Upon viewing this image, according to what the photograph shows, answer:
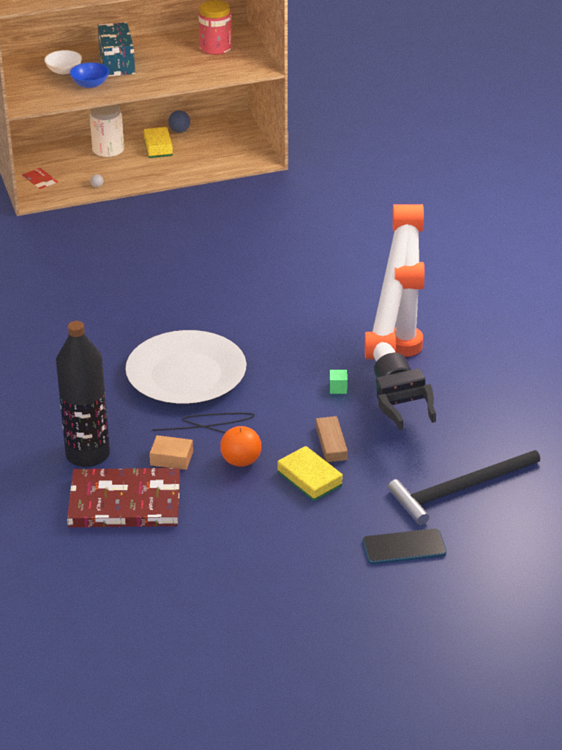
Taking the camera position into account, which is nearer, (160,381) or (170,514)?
(170,514)

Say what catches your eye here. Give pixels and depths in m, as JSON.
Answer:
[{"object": "book", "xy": [124, 497], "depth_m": 3.333}, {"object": "phone", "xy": [404, 546], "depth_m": 3.245}]

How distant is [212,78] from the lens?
416.2 cm

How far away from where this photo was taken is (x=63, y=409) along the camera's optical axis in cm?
337.4

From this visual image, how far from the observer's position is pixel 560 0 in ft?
16.660

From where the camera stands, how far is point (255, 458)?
341.5 cm

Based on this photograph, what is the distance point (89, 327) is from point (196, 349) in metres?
0.254

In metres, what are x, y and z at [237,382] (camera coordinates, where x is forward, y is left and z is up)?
(3.613, 0.090, -0.016)

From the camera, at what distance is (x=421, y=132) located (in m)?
4.473

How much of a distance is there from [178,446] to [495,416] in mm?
651

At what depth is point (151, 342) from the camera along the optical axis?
12.237ft

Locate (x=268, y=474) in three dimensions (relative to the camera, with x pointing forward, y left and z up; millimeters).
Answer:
(3419, 24, -195)

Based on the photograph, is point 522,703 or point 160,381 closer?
point 522,703

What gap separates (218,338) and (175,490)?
1.623 feet

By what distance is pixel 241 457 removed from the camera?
3.395 metres

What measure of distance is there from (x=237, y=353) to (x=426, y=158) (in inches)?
37.48

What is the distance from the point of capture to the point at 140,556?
10.625 feet

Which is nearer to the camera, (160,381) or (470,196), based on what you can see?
(160,381)
